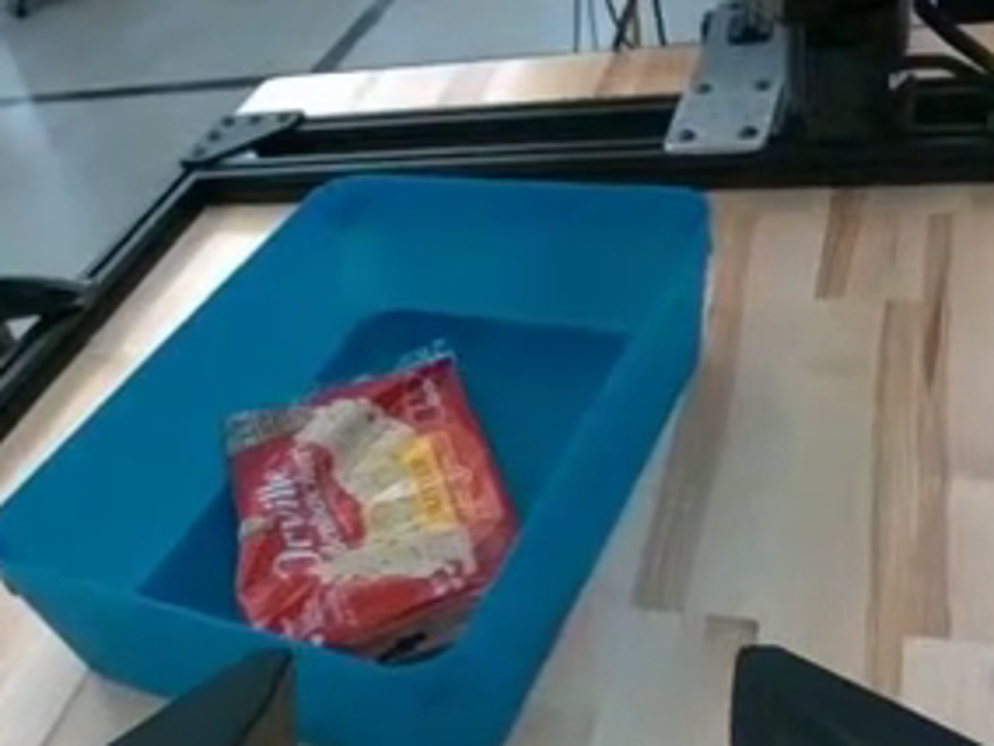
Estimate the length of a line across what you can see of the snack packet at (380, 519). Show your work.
Actual span: about 10.0 cm
Endpoints: (237, 569), (498, 478)
Apparent span = sqrt((498 - 237)^2 + (569 - 478)^2) = 276 px
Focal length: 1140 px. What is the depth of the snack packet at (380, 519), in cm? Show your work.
Depth = focal length * actual span / apparent span = 1140 * 10.0 / 276 = 41.3 cm
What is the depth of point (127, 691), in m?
0.405
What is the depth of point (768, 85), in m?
0.578
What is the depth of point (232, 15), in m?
3.607
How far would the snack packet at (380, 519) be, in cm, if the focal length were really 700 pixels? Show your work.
Depth = focal length * actual span / apparent span = 700 * 10.0 / 276 = 25.4 cm
